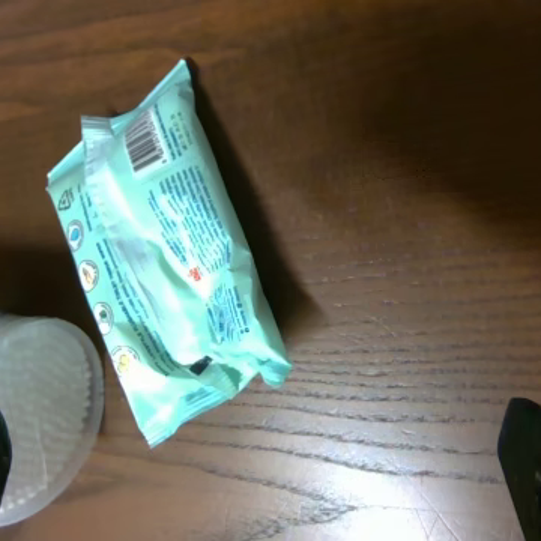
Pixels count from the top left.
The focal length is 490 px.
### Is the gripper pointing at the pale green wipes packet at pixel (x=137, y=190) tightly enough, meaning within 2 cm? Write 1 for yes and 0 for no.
0

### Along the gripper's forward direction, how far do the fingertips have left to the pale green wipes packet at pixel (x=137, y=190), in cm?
10.9

